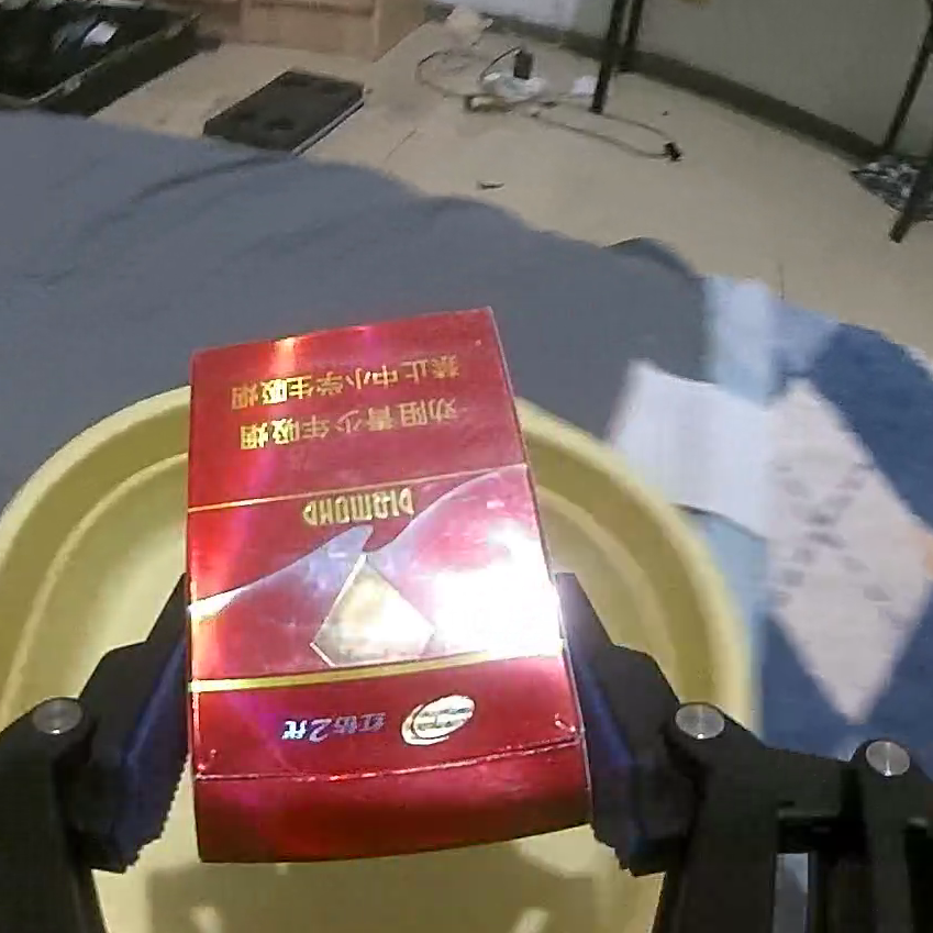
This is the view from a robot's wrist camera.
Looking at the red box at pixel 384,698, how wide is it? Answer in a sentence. I'd say 2.0 inches.
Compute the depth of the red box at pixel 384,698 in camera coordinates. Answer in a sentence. It's roughly 3.3 inches from the lens.
